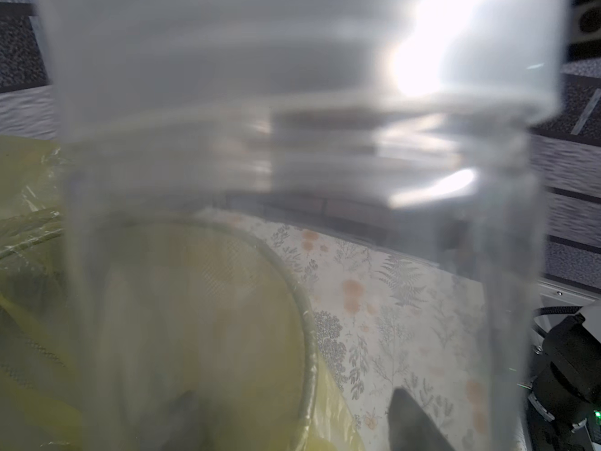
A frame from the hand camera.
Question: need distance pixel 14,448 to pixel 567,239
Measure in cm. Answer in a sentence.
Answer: The straight-line distance between pixel 14,448 and pixel 567,239 is 86.6cm.

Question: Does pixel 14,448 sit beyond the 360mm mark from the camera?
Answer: no

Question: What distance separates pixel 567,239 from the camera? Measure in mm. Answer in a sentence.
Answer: The distance between the lens and pixel 567,239 is 642mm.

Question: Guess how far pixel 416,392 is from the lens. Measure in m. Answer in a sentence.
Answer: In this image, the depth of pixel 416,392 is roughly 0.235m.

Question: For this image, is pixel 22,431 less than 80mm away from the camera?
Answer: no

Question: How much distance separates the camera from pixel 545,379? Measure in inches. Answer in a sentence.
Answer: The camera is separated from pixel 545,379 by 16.9in.

